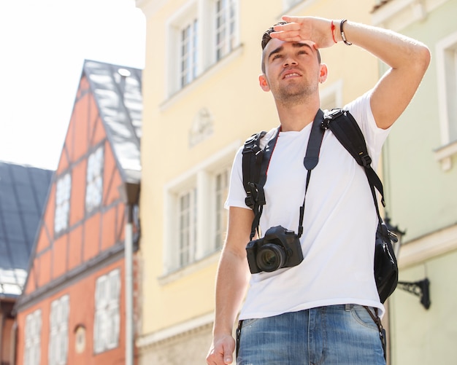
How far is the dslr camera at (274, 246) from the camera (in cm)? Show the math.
Endpoints: (247, 255), (300, 244)
True size ≈ 17.7 cm
Size in the image = √((300 − 247)² + (255 − 244)²) = 54 px
Focal length ≈ 1010 px
Depth = focal length × true size ÷ size in the image = 1010 × 17.7 ÷ 54 = 331.1 cm
